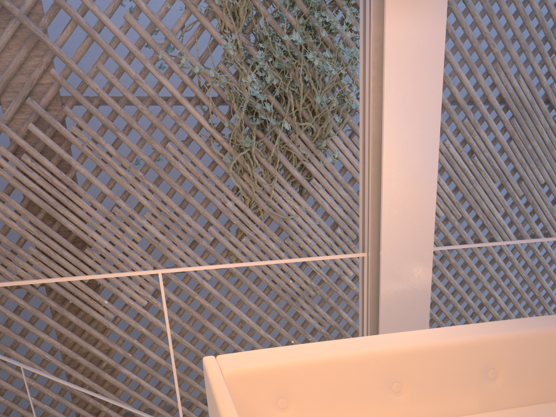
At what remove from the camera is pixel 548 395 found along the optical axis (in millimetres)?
1059

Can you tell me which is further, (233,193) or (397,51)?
(233,193)

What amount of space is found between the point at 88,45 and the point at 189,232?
0.86m

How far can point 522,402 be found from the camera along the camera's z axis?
104 cm

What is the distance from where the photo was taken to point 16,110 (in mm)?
2649

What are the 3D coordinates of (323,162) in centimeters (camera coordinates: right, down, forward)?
(24, -22, 306)

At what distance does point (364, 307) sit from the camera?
152 centimetres

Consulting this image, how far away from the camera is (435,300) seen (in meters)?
3.32

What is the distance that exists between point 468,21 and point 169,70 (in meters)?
2.79

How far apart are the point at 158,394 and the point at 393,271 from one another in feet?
6.03

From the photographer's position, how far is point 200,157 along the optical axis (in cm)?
290

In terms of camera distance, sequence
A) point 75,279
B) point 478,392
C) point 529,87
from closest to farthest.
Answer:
point 478,392
point 75,279
point 529,87

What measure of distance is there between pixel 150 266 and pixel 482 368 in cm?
202

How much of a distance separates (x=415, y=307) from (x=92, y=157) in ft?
5.92

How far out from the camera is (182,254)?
281 cm

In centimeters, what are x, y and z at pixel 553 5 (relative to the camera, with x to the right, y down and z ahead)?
(153, -104, 349)

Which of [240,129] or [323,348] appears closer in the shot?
[323,348]

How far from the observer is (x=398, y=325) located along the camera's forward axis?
1.43m

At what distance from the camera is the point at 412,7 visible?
1.41m

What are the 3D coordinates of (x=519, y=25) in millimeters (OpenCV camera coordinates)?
(1875, -1310, 4821)

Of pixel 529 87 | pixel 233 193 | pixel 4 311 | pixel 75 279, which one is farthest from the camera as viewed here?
pixel 529 87

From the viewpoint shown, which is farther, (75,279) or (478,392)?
(75,279)

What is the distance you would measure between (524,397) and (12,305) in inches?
153
